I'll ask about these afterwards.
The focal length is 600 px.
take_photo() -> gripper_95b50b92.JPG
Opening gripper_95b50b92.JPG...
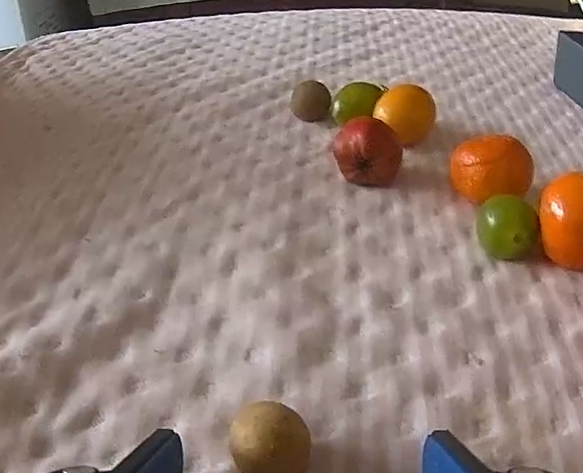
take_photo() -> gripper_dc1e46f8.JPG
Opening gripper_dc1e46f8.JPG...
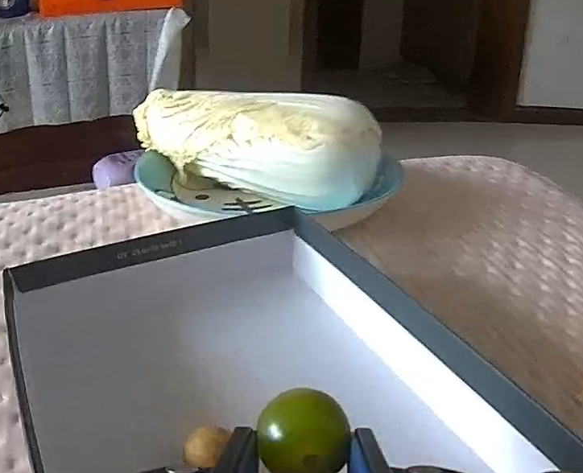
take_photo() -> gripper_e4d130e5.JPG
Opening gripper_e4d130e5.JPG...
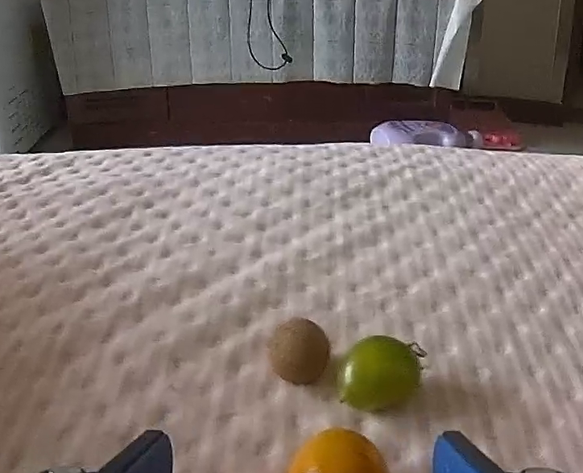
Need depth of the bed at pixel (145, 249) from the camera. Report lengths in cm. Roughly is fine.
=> 33 centimetres
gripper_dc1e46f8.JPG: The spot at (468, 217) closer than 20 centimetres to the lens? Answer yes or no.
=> no
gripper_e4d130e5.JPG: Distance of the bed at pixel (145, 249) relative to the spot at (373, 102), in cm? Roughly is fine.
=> 146 centimetres
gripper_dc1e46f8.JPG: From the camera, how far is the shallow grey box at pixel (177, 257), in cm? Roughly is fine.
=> 33 centimetres
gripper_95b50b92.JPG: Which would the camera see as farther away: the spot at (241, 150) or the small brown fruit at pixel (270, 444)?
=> the spot at (241, 150)
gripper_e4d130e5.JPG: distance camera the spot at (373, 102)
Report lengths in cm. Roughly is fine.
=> 170 centimetres
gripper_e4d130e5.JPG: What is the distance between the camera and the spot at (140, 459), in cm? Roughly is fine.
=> 12 centimetres
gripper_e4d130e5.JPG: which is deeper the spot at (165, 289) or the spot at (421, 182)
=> the spot at (421, 182)
